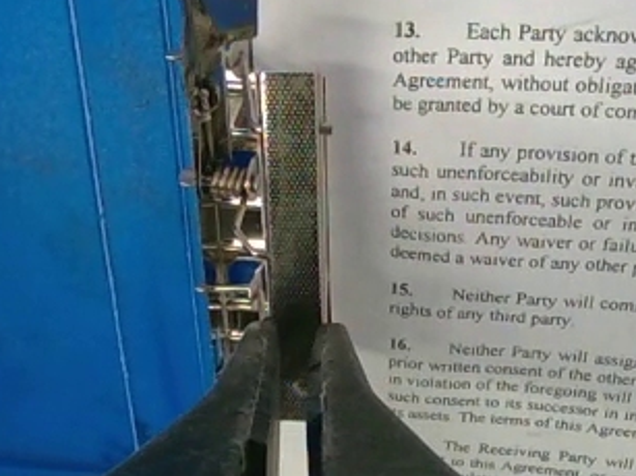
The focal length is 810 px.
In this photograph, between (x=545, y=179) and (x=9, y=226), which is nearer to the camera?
(x=545, y=179)

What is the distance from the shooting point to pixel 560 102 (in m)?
0.148

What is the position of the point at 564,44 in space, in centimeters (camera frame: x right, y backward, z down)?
(4.4, -14.4, -3.5)

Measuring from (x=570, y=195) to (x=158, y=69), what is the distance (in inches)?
3.31

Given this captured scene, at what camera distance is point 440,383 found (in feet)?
0.590

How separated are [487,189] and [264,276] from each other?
47mm

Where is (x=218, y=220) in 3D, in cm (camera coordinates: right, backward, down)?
(-1.9, -15.4, -0.3)

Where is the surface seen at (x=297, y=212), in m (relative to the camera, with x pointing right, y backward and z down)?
(-0.004, -0.143, -0.005)

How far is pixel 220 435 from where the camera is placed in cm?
9.2

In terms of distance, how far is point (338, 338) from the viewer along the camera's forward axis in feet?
0.443

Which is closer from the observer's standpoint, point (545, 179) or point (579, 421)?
point (545, 179)

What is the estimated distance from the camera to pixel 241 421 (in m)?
0.097

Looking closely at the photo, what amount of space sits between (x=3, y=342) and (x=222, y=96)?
0.095m

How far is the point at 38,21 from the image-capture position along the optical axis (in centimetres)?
16.1

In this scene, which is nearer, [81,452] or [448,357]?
[448,357]

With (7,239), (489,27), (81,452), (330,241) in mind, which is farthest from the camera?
(81,452)

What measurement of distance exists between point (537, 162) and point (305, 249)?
0.158 feet

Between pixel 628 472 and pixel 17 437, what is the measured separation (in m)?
0.152

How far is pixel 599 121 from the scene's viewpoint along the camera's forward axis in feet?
0.487

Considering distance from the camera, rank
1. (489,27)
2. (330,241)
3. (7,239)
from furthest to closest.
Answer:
(7,239) > (330,241) > (489,27)

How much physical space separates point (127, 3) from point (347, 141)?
50mm

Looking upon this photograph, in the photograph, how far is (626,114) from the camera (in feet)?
0.482

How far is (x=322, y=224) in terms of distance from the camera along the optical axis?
0.145 meters
